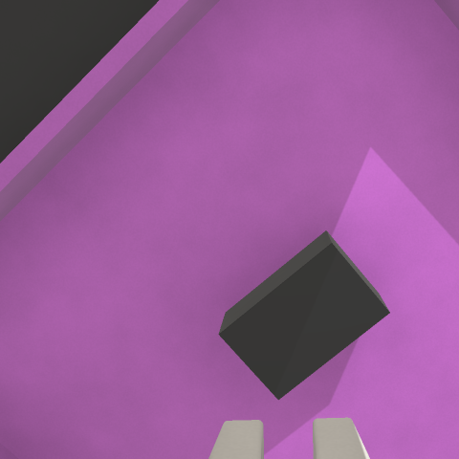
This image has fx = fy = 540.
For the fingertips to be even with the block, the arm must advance 102mm.
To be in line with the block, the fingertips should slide 7mm to the right.
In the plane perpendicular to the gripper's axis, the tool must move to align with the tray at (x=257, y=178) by 12mm to the left and 54mm up.
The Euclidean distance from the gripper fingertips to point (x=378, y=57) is 168mm.
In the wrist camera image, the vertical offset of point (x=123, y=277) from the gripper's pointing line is 9mm up.
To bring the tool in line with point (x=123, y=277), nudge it left.
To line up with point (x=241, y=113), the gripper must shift left.
